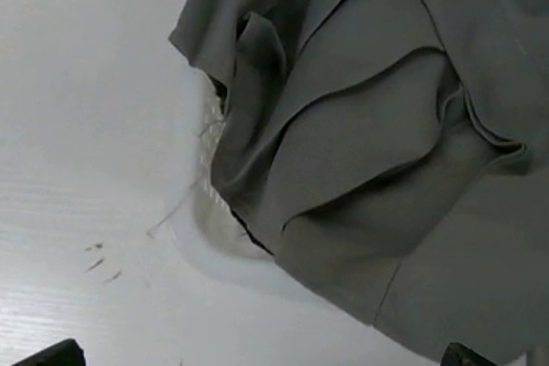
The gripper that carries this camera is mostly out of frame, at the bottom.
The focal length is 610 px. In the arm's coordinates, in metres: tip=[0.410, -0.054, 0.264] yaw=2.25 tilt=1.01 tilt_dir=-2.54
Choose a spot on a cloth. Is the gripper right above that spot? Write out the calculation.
Cloth: pixel (482, 97)
Spot straight below the gripper: (228, 355)
Offset right in the image ≈ 0.145 m
Offset up in the image ≈ 0.153 m
Image right, in the arm's axes = (cos(yaw), sin(yaw)) = (cos(2.25), sin(2.25)) = (-0.628, 0.778)
Image up, in the arm's axes = (-sin(yaw), cos(yaw)) = (-0.778, -0.628)
Move = offset right * image right + offset up * image up = 0.145 * (-0.628, 0.778) + 0.153 * (-0.778, -0.628) = (-0.210, 0.017) m
New position = tip + move = (0.410, -0.054) + (-0.210, 0.017) = (0.200, -0.037) m
Length of the move = sqrt((-0.210)^2 + 0.017^2) = 0.211 m
Lined up (within 0.02 m)? 0.211 >= 0.02, so no
